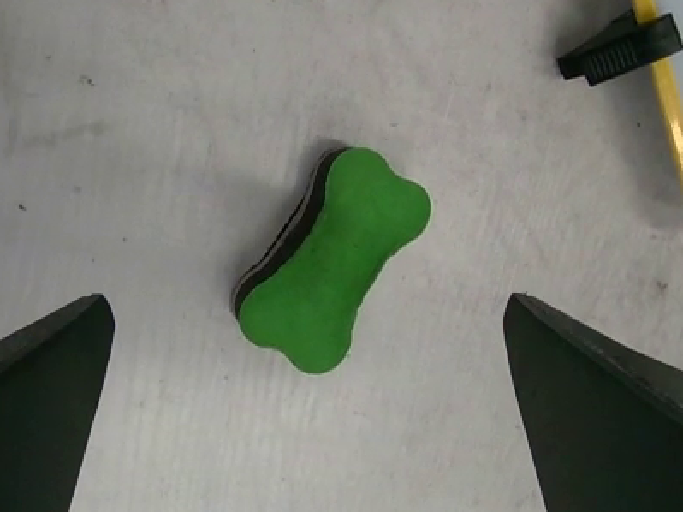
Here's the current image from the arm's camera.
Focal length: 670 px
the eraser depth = 0.214 metres
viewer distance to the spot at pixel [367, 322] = 0.241 metres
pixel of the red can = Red can not found
